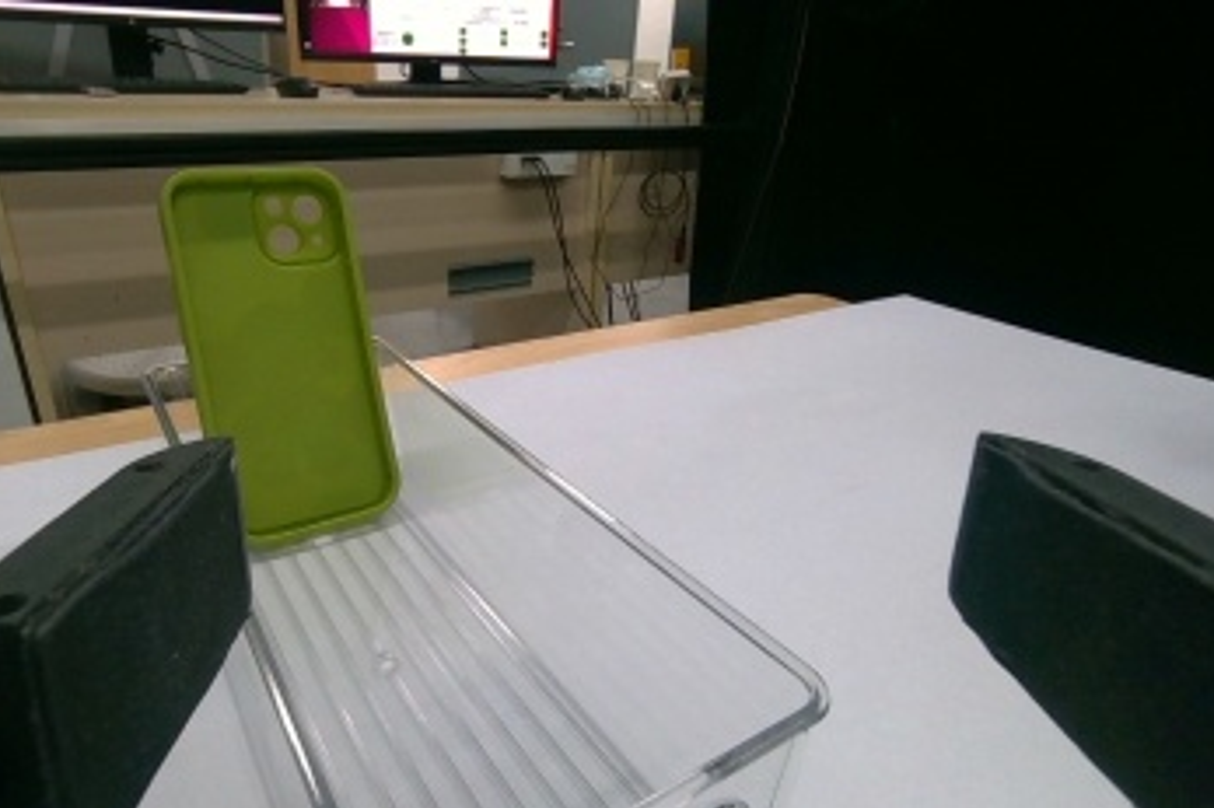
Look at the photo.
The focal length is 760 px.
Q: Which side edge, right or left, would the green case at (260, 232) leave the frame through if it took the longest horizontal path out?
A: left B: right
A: B
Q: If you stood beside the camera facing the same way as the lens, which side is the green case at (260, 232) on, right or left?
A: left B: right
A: A
